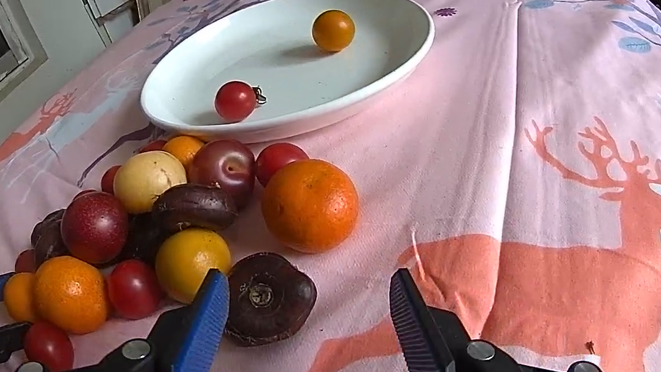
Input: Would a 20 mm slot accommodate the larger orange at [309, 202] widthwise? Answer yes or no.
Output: No
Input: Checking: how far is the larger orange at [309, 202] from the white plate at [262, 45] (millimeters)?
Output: 265 mm
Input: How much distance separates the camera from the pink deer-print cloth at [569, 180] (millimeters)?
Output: 171 mm
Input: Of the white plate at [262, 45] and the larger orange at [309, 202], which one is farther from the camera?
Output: The white plate
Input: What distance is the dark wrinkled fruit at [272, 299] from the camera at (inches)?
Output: 5.9 in
